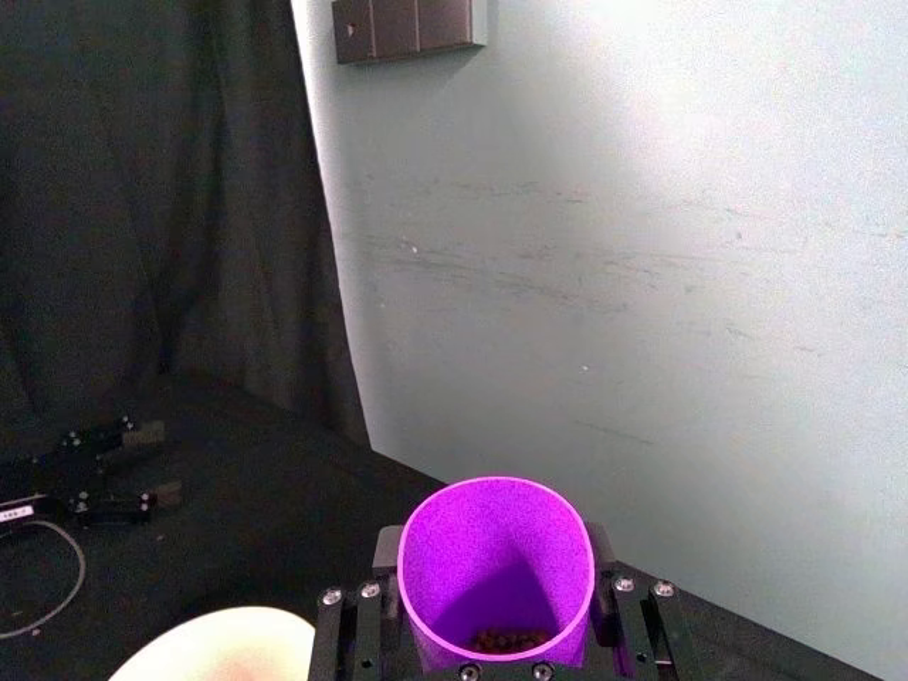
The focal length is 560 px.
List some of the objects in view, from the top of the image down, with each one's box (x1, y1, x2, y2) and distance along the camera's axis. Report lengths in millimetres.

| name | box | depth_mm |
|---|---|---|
| black curtain | [0, 0, 366, 443] | 864 |
| brown switch box | [332, 0, 488, 64] | 828 |

